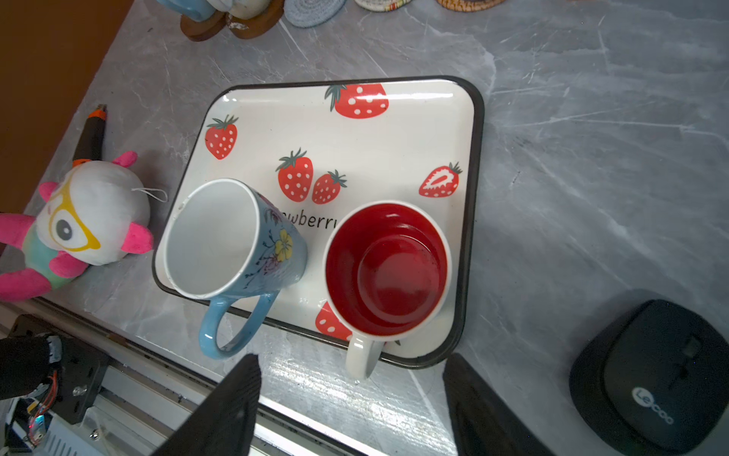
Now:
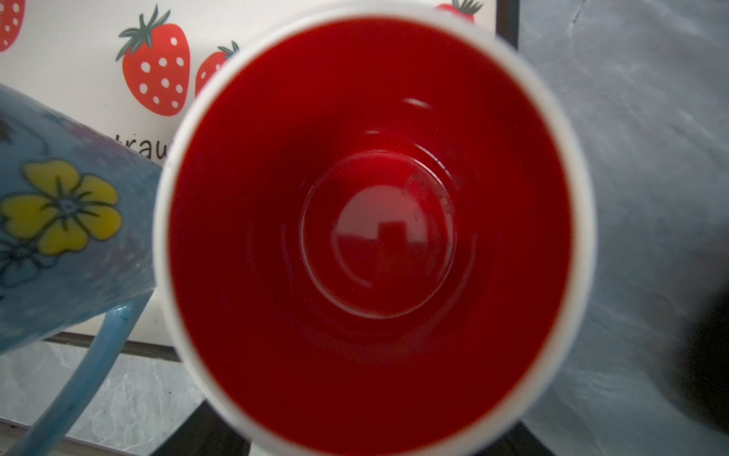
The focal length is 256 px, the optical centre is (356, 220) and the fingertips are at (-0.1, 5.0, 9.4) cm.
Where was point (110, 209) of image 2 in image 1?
[290, 248]
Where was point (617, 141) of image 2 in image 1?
[535, 247]
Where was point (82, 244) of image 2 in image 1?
[283, 259]
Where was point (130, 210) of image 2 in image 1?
[294, 248]
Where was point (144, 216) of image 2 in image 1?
[295, 251]
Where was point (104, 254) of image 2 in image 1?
[286, 265]
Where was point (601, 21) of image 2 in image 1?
[528, 184]
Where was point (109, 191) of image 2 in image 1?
[291, 240]
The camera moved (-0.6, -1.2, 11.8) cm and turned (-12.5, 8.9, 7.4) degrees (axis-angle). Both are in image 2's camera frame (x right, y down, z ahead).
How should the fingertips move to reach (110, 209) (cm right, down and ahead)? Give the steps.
Same point in image 1: (290, 248)
Lens distortion: small
Corrected for the turn = (290, 248) rotated by (12.5, -8.9, -7.4) degrees = (247, 203)
Parallax in x = 247 - 110 = 137 px
Pixels from centre = 247 - 356 = -109 px
Depth = (focal length · move right - pixels from centre · move ahead) / parallax = (256 · (-0.6) - (-109) · 11.8) / 137 = (-153.6 - (-1286.2)) / 137 = 1132.6 / 137 = 8.3 cm
Right of the camera = (x - centre x) · depth / focal length = (110 - 356) · 8.3 / 256 = -8.0 cm
Down from the camera = (y - centre y) · depth / focal length = (209 - 220) · 8.3 / 256 = -0.4 cm
From the fingertips = (right, down, depth) - fingertips = (-8.0, -0.4, 8.3) - (-0.1, 5.0, 9.4) = (-7.9, -5.4, -1.1) cm
If I closed now, would that point be between the fingertips? no
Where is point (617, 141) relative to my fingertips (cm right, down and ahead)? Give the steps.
Same point in image 1: (535, 247)
Lens distortion: small
Corrected for the turn = (535, 247) rotated by (12.5, -8.9, -7.4) degrees = (481, 172)
Parallax in x = 481 - 617 = -136 px
Pixels from centre = 481 - 356 = 125 px
Depth = (focal length · move right - pixels from centre · move ahead) / parallax = (256 · (-0.6) - 125 · 11.8) / (-136) = (-153.6 - 1475) / (-136) = -1628.6 / (-136) = 12.0 cm
Right of the camera ≈ 12.3 cm
Down from the camera ≈ -3.5 cm
From the fingertips = (right, down, depth) - fingertips = (12.3, -3.5, 12.0) - (-0.1, 5.0, 9.4) = (12.4, -8.5, 2.6) cm
If I closed now, would that point be between the fingertips? no
